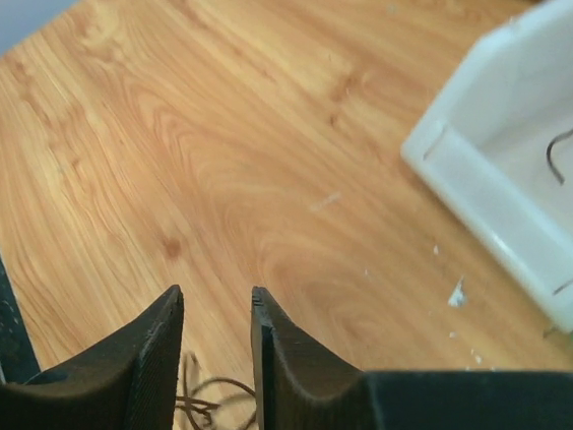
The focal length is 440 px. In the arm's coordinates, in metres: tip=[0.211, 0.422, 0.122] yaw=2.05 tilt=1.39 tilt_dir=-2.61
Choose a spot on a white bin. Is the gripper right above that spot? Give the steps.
White bin: pixel (500, 203)
Where the gripper would land: (279, 370)
Offset right in the image ~ 0.116 m
Offset up in the image ~ 0.059 m
Image right, in the arm's axes = (cos(yaw), sin(yaw)) = (cos(2.05), sin(2.05)) = (-0.461, 0.887)
Image up, in the arm's axes = (-sin(yaw), cos(yaw)) = (-0.887, -0.461)
Move = offset right * image right + offset up * image up = 0.116 * (-0.461, 0.887) + 0.059 * (-0.887, -0.461) = (-0.106, 0.076) m
New position = tip + move = (0.211, 0.422) + (-0.106, 0.076) = (0.105, 0.498) m
Distance to move = sqrt((-0.106)**2 + 0.076**2) = 0.130 m
Lined up (within 0.02 m)? 0.130 >= 0.02, so no
